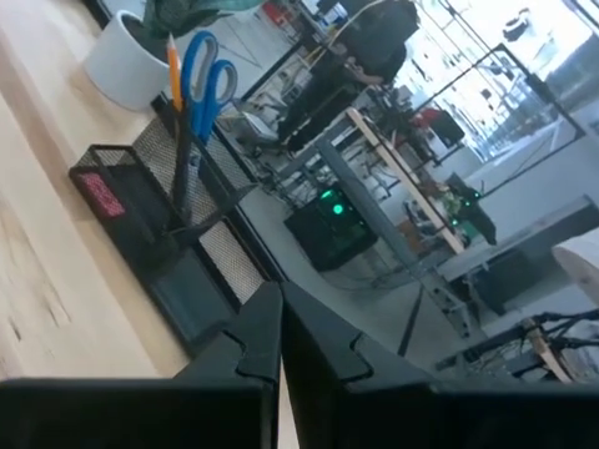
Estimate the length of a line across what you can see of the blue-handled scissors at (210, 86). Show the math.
Actual span ≈ 9.1 cm
Endpoints: (210, 33), (210, 135)
Span in pixels = 135 − 33 = 102 px
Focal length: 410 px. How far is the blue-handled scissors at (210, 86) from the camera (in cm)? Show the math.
Distance from the camera = focal length × actual span ÷ span in pixels = 410 × 9.1 ÷ 102 = 36.6 cm
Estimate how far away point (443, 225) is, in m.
2.637
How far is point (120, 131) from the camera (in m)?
0.462
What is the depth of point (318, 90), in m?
3.178
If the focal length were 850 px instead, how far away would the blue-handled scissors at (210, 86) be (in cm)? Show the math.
Distance from the camera = focal length × actual span ÷ span in pixels = 850 × 9.1 ÷ 102 = 75.8 cm
